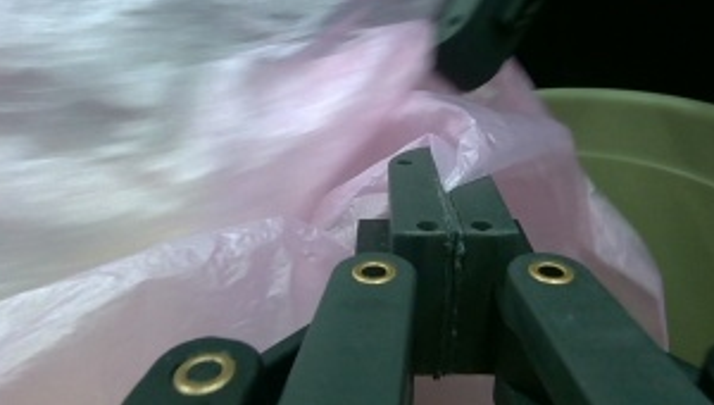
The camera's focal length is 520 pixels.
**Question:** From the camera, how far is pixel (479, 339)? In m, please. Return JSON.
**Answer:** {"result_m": 0.084}

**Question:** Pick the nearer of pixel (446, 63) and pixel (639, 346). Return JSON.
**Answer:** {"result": "pixel (639, 346)"}

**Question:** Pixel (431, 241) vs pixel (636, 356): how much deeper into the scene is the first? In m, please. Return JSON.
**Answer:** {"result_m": 0.029}

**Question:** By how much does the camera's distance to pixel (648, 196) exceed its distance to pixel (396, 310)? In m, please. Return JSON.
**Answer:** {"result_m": 0.161}

